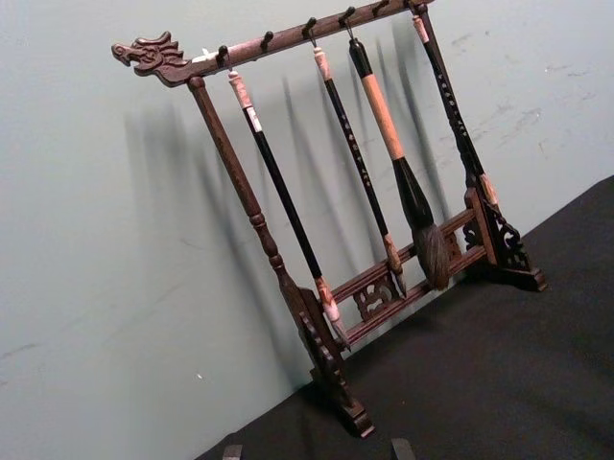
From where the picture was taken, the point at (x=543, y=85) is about 55.5 centimetres away.
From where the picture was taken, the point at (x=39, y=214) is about 37.1 centimetres away.
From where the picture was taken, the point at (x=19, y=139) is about 36.6 centimetres away.
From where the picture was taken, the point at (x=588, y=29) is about 58.1 centimetres away.
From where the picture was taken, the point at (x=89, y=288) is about 38.4 centimetres away.
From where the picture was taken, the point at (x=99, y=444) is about 38.2 centimetres away.
